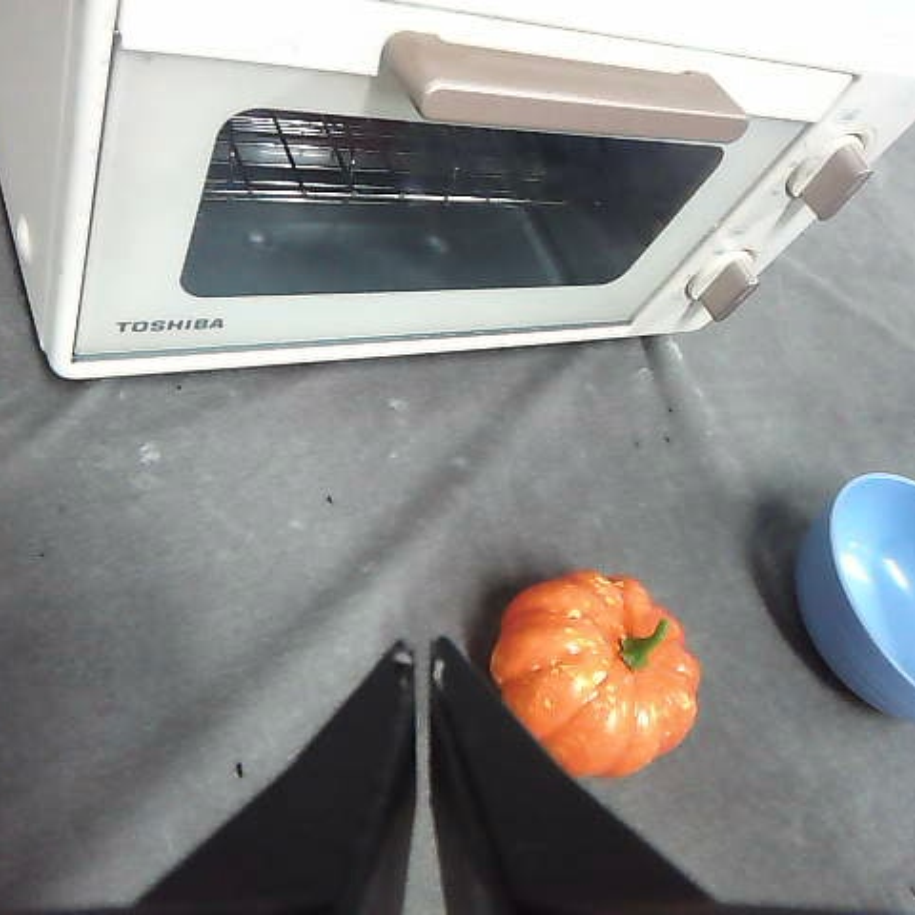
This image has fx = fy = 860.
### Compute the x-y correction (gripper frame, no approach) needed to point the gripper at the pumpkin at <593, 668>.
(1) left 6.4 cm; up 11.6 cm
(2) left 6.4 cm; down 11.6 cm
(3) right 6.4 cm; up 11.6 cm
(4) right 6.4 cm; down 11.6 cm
(4) right 6.4 cm; down 11.6 cm

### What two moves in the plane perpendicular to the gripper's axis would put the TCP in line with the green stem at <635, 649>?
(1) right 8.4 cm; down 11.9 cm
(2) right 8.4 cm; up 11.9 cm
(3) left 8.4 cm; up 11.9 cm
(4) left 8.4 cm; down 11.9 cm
(1) right 8.4 cm; down 11.9 cm

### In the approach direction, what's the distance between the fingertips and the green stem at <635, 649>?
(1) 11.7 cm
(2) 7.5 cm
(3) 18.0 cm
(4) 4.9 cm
(3) 18.0 cm

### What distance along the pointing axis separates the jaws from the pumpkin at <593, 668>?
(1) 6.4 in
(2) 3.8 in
(1) 6.4 in

